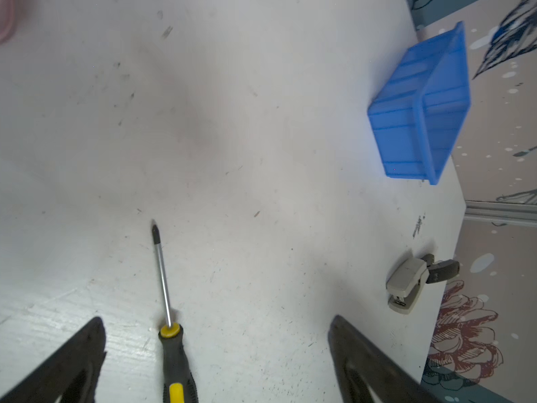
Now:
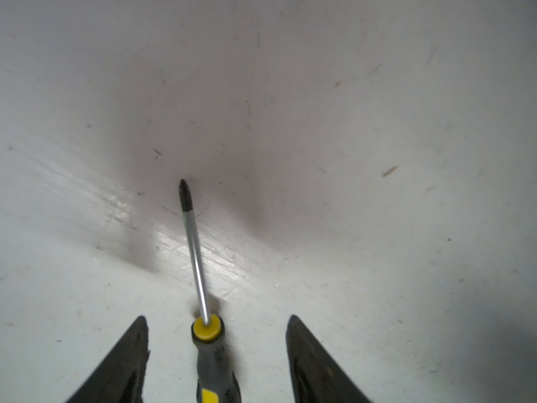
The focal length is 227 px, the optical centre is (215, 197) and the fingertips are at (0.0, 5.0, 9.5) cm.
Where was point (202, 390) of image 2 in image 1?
[169, 387]
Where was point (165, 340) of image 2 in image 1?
[135, 359]
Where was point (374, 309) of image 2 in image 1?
[267, 302]
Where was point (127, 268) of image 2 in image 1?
[111, 296]
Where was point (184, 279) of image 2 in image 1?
[152, 298]
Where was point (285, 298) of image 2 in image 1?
[216, 302]
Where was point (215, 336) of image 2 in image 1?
[177, 333]
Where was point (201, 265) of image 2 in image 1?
[164, 283]
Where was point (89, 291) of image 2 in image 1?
[79, 320]
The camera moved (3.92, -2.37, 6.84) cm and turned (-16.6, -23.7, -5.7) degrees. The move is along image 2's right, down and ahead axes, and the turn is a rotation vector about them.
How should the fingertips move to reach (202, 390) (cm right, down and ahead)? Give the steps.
In image 1: (169, 387)
Lens distortion: small
With the camera's turn undone = (169, 387) rotated by (16.6, 23.7, 5.7) degrees = (252, 293)
Disparity in y = 293 - 390 = -97 px
Pixels from centre = 293 - 197 = 96 px
Depth = (focal length * move down - pixels from centre * move ahead) / disparity = (227 * (-2.37) - 96 * 6.84) / (-97) = (-537.99 - 656.64) / (-97) = -1194.63 / (-97) = 12.3 cm
Right of the camera ≈ -0.7 cm
Down from the camera ≈ 9.8 cm
Offset = (right, down, depth) - fingertips = (-0.7, 9.8, 12.3) - (0.0, 5.0, 9.5) = (-0.7, 4.8, 2.8) cm
Between the fingers? no
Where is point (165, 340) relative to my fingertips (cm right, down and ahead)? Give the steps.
In image 1: (135, 359)
Lens distortion: small
With the camera's turn undone = (135, 359) rotated by (16.6, 23.7, 5.7) degrees = (227, 266)
Disparity in y = 266 - 340 = -74 px
Pixels from centre = 266 - 197 = 69 px
Depth = (focal length * move down - pixels from centre * move ahead) / disparity = (227 * (-2.37) - 69 * 6.84) / (-74) = (-537.99 - 471.96) / (-74) = -1009.95 / (-74) = 13.6 cm
Right of the camera ≈ -3.0 cm
Down from the camera ≈ 8.0 cm
Offset = (right, down, depth) - fingertips = (-3.0, 8.0, 13.6) - (0.0, 5.0, 9.5) = (-3.0, 3.0, 4.1) cm
Between the fingers? no
